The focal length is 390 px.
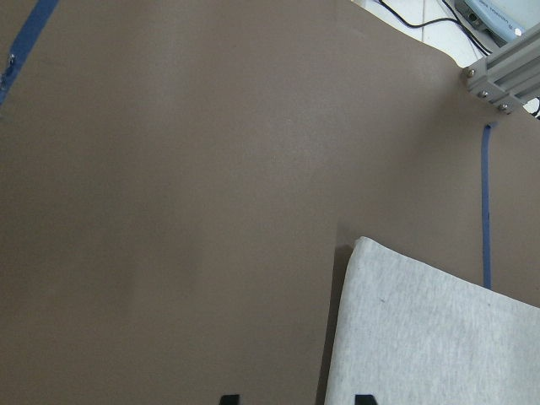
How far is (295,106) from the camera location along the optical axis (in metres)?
0.313

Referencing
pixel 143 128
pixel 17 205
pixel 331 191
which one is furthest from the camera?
pixel 331 191

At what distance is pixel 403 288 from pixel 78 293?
229mm

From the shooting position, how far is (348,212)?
30.7cm

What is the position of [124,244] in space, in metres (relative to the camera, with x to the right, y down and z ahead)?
(-0.085, 0.023, 0.228)

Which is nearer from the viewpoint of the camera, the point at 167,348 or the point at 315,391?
the point at 167,348

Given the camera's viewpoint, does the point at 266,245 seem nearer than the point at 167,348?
No

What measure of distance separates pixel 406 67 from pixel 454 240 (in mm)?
174

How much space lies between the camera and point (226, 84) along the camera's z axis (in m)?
0.290

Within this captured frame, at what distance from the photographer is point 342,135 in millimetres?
326

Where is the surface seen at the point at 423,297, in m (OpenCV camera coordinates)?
(0.122, 0.074, 0.313)

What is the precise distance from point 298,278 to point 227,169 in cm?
9.0

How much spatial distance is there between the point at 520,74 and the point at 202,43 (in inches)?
12.12

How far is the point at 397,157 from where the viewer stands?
1.140 feet

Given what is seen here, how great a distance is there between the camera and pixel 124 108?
251 millimetres

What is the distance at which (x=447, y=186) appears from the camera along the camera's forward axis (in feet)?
1.198

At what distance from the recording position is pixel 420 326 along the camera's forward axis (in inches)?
12.04

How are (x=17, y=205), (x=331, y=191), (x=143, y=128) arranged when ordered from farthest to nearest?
(x=331, y=191) > (x=143, y=128) > (x=17, y=205)

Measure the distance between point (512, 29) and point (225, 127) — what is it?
637mm

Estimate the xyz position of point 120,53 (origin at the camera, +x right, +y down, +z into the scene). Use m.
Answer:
(-0.099, -0.100, 0.260)

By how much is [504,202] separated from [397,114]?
14.9 cm

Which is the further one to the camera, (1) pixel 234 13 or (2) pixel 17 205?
(1) pixel 234 13

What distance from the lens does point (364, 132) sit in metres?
0.338
